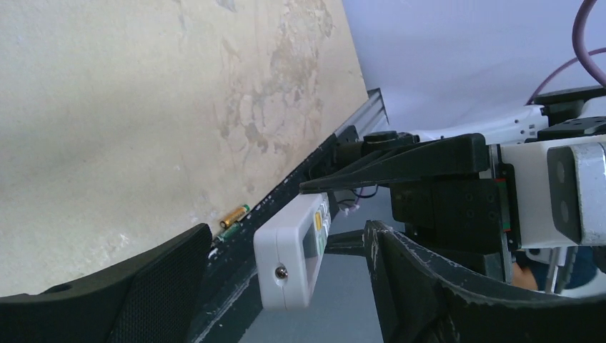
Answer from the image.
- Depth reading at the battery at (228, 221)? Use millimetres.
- 361 mm
